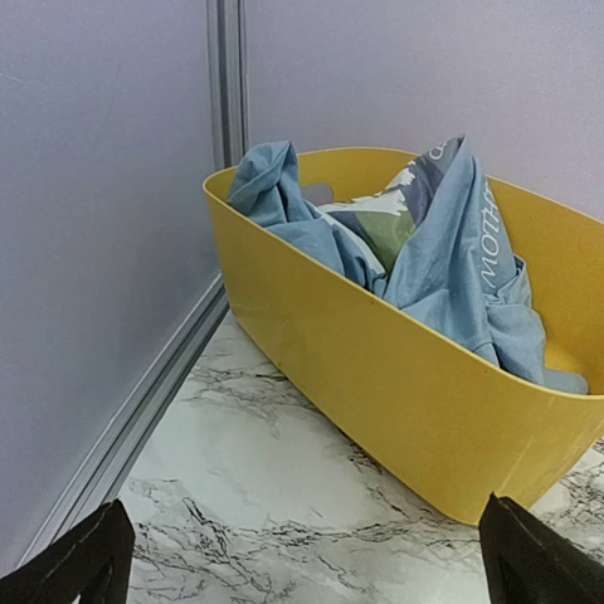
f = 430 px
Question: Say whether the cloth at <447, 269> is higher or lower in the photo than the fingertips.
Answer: In the photo, the cloth at <447, 269> appears higher than the fingertips.

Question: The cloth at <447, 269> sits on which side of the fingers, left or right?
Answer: Going by the photo, right.

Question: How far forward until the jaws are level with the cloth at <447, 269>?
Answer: 0.215 meters forward.

